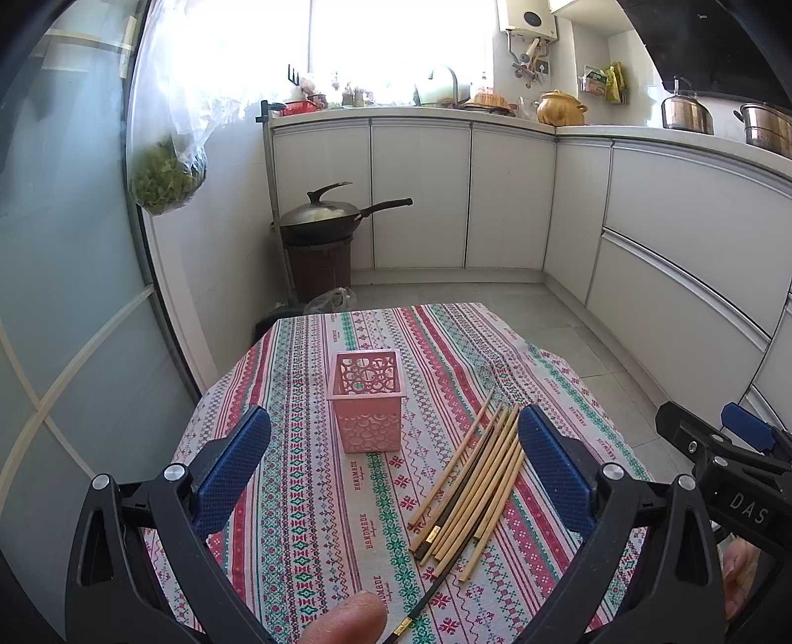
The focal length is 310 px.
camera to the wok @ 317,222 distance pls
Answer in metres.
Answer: 0.889 m
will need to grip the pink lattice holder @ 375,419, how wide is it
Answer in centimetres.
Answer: 6.9 cm
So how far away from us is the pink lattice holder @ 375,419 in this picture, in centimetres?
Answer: 30.8 cm
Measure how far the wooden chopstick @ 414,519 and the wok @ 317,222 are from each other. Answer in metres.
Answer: 0.850 m
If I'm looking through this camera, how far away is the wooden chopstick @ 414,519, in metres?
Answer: 0.260 m
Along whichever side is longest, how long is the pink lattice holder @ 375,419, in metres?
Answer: 0.119 m
